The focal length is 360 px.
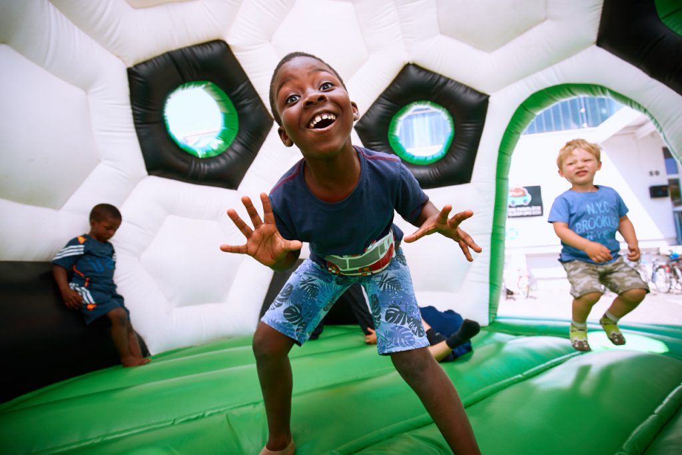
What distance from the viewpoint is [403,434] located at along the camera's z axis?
30.7 inches

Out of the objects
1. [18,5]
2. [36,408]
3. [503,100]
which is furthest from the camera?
[503,100]

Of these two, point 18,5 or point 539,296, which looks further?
point 539,296

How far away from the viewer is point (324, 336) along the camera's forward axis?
5.89ft

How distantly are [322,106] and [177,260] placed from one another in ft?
4.85

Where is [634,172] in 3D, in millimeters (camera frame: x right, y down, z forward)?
(5414, -1020, 6699)

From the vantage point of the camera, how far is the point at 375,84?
2162 mm

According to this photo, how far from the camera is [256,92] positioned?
84.0 inches

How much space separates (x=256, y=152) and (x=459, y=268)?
4.47 ft

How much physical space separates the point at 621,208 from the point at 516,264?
17.9ft

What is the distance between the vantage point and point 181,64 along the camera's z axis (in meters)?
1.92

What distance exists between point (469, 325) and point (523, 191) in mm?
6692

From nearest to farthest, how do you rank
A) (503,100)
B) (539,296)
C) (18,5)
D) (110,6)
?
(18,5)
(110,6)
(503,100)
(539,296)

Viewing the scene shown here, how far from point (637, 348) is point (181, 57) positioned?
2424mm

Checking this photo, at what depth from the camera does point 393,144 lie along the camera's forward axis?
2.25m

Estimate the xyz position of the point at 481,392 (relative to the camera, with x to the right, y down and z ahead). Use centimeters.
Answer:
(39, 45, 100)

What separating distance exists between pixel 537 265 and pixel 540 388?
21.6 ft

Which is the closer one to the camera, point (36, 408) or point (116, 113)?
point (36, 408)

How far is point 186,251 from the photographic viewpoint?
1.90 m

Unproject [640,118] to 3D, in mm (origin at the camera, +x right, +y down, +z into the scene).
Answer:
(5138, -1863, 6230)

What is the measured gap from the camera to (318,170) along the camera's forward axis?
0.77 meters

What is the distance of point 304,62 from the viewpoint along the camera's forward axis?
760 millimetres
